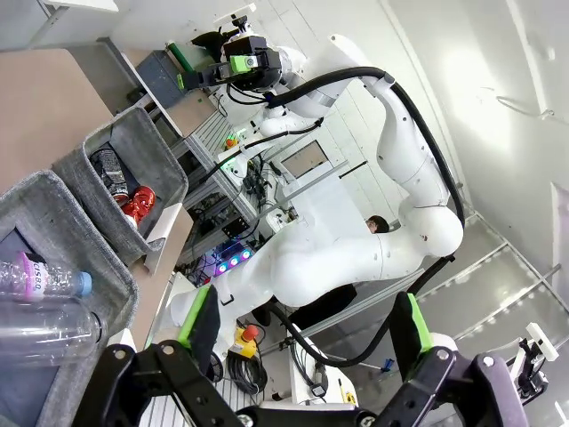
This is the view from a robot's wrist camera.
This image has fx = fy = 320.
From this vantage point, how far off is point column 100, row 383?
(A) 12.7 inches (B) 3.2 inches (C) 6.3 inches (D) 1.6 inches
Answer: B
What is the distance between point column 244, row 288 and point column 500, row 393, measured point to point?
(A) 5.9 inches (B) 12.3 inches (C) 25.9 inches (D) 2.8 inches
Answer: C
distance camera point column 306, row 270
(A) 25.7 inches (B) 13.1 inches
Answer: A
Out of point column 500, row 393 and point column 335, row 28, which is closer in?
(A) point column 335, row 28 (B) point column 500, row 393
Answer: B
